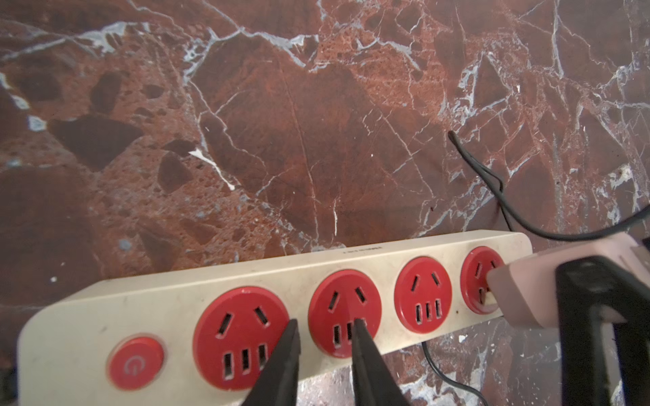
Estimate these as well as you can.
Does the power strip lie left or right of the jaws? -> Going by the photo, left.
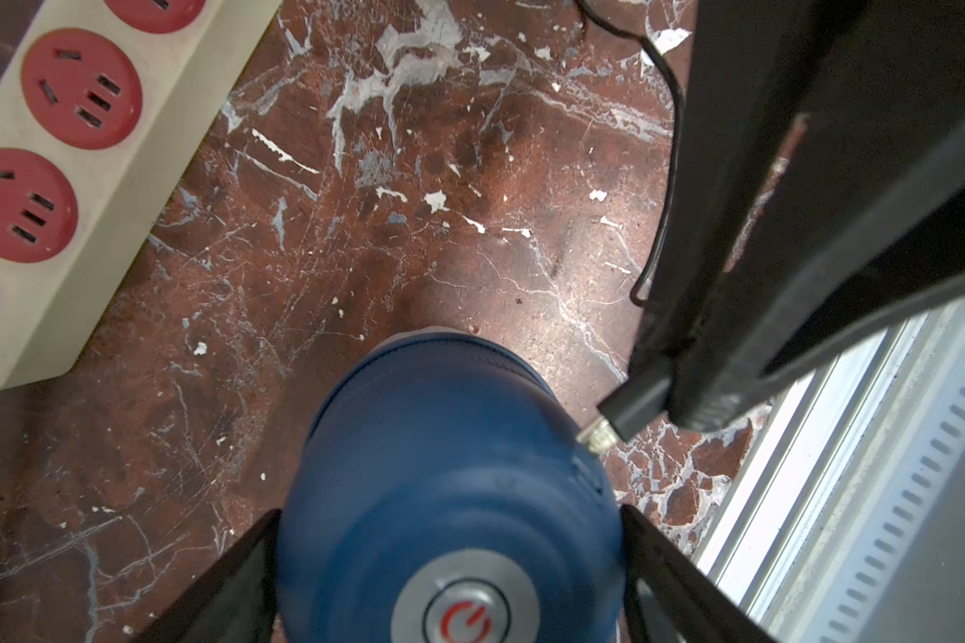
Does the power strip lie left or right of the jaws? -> Going by the photo, left.
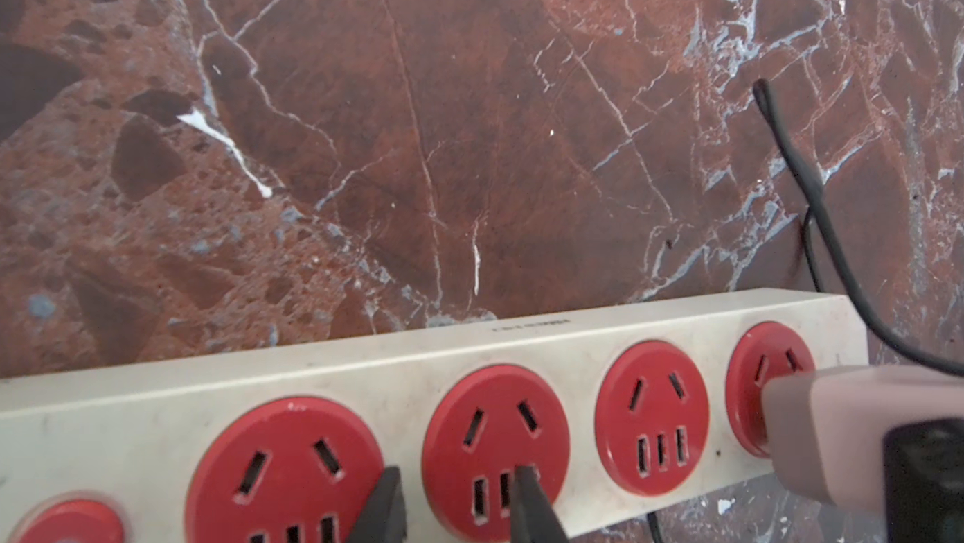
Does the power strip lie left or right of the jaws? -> Going by the photo, left.
